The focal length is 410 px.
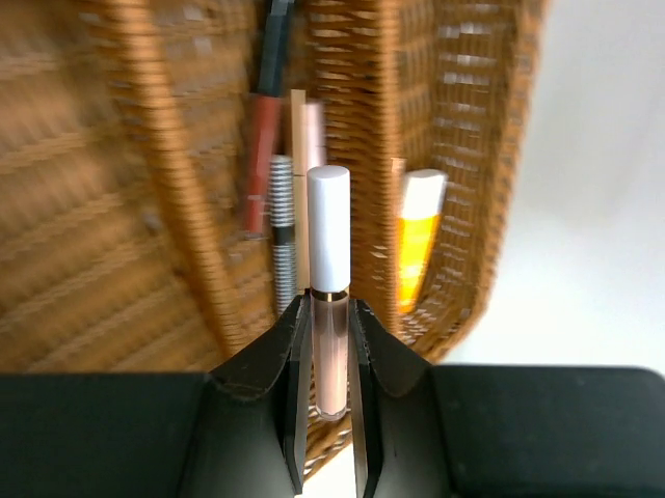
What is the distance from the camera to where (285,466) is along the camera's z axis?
0.071m

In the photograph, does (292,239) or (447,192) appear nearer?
(292,239)

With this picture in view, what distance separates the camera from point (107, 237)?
16.2 cm

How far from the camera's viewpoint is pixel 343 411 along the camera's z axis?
0.535 feet

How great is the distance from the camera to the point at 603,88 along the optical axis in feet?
1.133

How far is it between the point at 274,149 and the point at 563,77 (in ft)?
1.003

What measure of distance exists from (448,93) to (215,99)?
0.470 ft

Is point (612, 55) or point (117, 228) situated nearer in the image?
point (117, 228)

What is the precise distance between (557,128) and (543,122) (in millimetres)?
13

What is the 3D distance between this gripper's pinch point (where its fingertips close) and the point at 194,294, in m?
0.075

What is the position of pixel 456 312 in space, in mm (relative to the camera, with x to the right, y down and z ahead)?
(99, 51, 316)

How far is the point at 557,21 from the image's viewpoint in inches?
13.29

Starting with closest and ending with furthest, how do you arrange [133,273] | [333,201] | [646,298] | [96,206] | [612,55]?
1. [333,201]
2. [96,206]
3. [133,273]
4. [612,55]
5. [646,298]

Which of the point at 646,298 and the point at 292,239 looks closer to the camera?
the point at 292,239

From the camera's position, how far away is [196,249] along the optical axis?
13.1cm

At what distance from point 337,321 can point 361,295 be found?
11.3cm

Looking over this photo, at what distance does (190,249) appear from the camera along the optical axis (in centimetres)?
13.5

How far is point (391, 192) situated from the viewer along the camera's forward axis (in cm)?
18.3

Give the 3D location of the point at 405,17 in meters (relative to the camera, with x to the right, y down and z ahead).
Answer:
(0.040, -0.120, 0.212)

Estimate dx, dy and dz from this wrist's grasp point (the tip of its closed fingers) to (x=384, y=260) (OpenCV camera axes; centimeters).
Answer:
(2.9, -1.4, 6.2)

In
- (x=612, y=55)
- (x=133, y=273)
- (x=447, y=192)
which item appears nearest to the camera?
(x=133, y=273)

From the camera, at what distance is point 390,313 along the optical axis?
0.763 ft

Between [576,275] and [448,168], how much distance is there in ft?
0.827

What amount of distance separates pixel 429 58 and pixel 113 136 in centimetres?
17.6

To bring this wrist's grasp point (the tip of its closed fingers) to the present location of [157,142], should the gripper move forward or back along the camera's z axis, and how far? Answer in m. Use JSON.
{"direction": "back", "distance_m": 0.038}

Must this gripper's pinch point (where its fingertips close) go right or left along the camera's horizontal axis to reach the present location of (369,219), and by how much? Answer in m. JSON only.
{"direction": "right", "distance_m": 0.020}

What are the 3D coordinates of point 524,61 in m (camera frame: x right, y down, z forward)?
(0.100, -0.095, 0.207)
